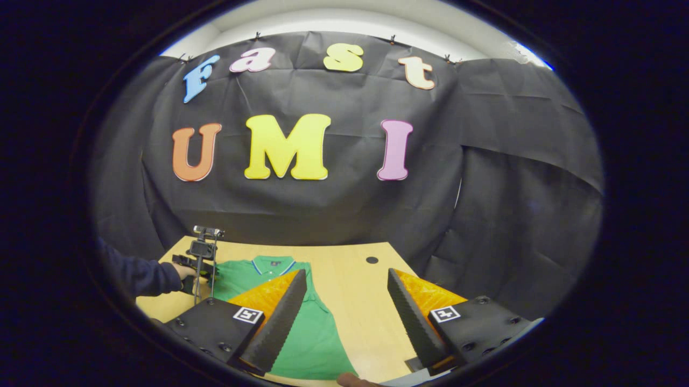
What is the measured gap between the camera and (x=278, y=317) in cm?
6.7

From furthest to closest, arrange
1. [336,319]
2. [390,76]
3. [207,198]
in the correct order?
[390,76]
[207,198]
[336,319]

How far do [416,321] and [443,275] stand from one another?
3.599 feet

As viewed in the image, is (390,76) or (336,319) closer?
(336,319)

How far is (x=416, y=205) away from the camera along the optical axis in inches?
32.61

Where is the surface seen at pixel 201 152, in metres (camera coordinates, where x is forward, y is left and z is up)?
(0.541, 0.641, 0.232)

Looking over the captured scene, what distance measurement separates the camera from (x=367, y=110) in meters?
0.678

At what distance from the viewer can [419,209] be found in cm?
83.6

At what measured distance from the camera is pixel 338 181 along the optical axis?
717 millimetres

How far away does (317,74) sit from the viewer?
0.598m

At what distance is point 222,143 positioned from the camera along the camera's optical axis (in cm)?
56.8

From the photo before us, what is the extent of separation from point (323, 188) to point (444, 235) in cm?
76.5

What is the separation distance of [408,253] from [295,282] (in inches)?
37.30

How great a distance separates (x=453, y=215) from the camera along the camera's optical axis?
0.843 meters

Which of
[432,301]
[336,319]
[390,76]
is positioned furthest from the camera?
[390,76]

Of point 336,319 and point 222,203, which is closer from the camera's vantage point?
point 336,319

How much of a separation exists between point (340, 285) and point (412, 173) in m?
0.635

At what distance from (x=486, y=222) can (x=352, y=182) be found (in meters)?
0.727

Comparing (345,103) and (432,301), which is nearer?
(432,301)

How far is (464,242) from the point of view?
76.7cm

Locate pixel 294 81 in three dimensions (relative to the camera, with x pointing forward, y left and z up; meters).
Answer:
(0.583, 0.227, 0.594)

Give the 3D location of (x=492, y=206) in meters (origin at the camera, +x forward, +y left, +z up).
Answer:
(0.621, -0.727, -0.045)

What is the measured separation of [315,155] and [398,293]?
2.136ft
